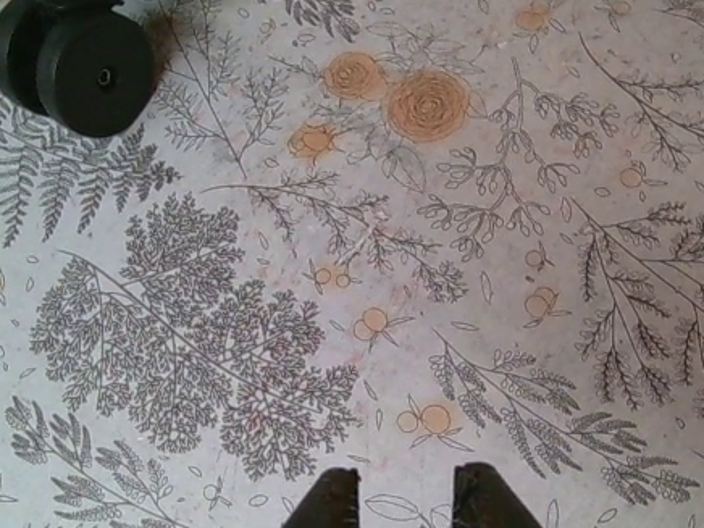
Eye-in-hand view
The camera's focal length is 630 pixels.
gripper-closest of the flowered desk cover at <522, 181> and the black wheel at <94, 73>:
flowered desk cover
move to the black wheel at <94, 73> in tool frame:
left: 135 mm, up: 31 mm, forward: 216 mm
